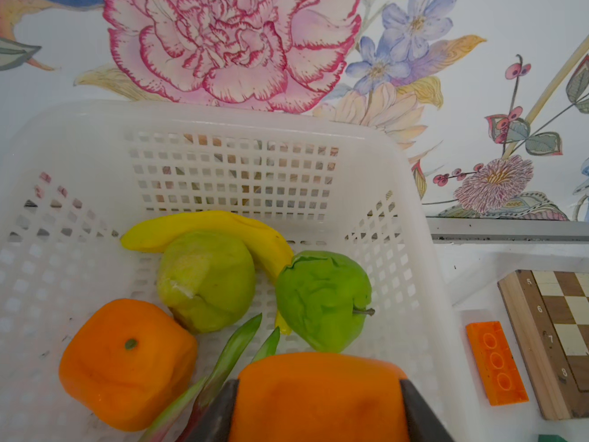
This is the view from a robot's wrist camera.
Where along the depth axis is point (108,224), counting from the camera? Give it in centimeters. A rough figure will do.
26 cm
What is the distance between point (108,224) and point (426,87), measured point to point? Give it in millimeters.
280 mm
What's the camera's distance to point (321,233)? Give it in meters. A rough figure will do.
0.30 m
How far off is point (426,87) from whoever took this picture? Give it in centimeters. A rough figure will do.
24 cm
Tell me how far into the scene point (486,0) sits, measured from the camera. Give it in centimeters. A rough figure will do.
19 cm
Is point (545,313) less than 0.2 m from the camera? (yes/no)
No
